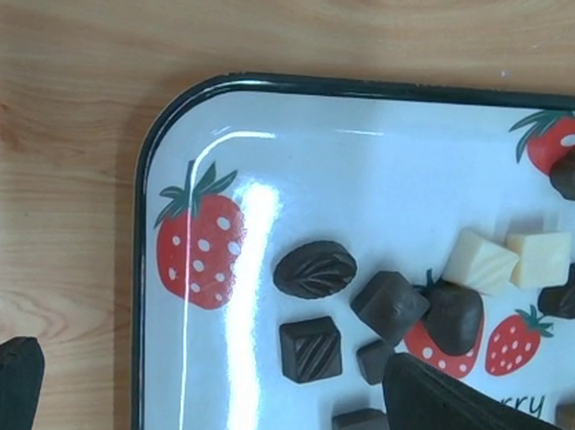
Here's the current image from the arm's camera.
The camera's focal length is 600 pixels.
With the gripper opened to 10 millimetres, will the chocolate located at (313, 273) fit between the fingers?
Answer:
no
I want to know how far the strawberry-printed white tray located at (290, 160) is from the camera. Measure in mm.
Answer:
257 millimetres
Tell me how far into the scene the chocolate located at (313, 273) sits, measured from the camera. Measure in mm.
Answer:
262 millimetres
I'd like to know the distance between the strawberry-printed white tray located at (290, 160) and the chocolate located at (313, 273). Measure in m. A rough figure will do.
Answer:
0.05 metres
